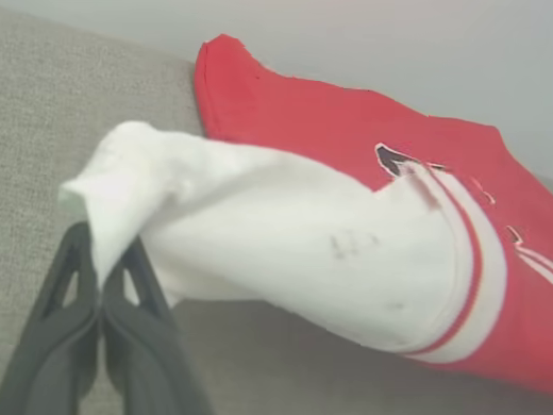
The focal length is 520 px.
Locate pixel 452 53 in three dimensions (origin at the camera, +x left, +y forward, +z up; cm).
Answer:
(-18.2, 63.4, 16.6)

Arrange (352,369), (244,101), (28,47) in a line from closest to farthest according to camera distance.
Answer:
1. (352,369)
2. (28,47)
3. (244,101)

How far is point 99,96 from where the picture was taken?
280mm

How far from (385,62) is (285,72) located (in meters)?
0.11

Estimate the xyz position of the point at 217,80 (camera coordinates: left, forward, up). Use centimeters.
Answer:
(3.9, 35.7, 8.6)

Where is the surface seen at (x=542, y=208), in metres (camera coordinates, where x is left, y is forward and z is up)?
(-0.187, 0.445, 0.000)

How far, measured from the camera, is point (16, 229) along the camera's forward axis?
7.39 inches

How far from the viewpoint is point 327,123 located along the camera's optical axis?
39.1 centimetres

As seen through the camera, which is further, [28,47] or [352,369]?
[28,47]

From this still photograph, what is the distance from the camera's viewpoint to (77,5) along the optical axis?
0.48 metres

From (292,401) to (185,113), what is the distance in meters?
0.18

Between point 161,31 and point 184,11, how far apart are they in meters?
0.03

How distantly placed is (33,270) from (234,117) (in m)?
0.18

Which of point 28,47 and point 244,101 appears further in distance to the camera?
point 244,101

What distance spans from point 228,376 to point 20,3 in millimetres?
440

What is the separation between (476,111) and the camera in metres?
0.70

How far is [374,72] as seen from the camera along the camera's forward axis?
2.056 feet

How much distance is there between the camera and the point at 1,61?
0.26 meters

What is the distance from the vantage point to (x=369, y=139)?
401 millimetres

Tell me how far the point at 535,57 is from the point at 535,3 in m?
0.07

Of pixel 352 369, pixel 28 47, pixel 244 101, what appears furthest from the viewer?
pixel 244 101

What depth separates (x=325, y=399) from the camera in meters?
0.21
